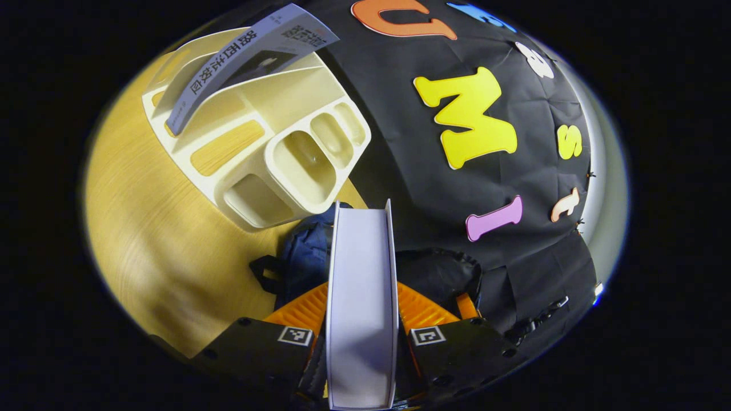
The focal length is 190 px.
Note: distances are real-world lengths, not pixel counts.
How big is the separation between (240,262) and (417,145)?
541 millimetres

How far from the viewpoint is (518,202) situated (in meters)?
0.515

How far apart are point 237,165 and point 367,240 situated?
25.8 cm

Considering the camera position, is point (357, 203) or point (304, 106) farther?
point (357, 203)

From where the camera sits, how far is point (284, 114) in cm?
27.8

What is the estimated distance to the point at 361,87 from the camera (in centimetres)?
37.7

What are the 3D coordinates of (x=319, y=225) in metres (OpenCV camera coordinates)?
(-0.082, 0.037, 0.324)

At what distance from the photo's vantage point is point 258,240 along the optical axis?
0.243m

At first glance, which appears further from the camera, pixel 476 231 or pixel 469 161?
pixel 476 231

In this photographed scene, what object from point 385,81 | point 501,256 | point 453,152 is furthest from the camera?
point 501,256

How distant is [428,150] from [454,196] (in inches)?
8.20

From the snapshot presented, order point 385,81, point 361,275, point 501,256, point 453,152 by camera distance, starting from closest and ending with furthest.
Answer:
point 361,275 → point 385,81 → point 453,152 → point 501,256

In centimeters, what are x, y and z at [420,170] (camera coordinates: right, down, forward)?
(18.3, -13.9, 55.2)

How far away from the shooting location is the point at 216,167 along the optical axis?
19.5 cm

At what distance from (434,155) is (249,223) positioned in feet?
1.732

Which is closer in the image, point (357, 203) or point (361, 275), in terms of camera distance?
point (361, 275)

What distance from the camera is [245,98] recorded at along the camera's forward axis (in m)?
0.236

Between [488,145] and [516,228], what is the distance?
1.391 feet

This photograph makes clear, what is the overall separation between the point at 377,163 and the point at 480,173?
1.179 feet

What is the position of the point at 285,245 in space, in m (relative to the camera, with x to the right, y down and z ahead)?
(-0.124, 0.068, 0.264)

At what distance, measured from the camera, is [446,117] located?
0.426 m

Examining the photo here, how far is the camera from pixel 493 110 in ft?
1.219

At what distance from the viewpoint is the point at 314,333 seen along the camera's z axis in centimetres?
6.8
